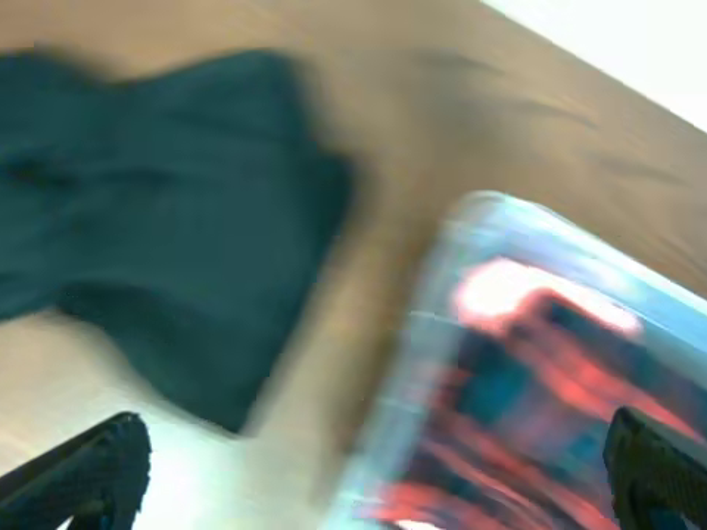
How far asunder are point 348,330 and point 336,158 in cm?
13.7

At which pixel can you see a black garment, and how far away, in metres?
(114, 221), 0.315 metres

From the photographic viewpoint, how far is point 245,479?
1.175 feet

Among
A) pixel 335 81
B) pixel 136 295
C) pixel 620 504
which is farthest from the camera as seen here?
pixel 335 81

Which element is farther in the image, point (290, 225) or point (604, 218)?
point (604, 218)

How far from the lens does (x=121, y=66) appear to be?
385mm

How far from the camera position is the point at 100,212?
12.37 inches

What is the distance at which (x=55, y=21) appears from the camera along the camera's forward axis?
0.381m

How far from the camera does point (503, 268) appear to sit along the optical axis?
14.36 inches

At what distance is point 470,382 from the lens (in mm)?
347

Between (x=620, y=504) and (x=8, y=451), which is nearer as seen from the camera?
(x=620, y=504)

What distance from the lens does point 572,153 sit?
44.6cm

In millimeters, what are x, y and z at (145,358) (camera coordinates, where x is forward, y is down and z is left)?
(318, 62, 137)

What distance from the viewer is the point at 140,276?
31.7cm

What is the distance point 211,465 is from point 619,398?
12.19 inches

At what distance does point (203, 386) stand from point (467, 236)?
0.246 m

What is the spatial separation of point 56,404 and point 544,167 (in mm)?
443

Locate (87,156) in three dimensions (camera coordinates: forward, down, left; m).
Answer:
(0.319, -0.072, 0.175)
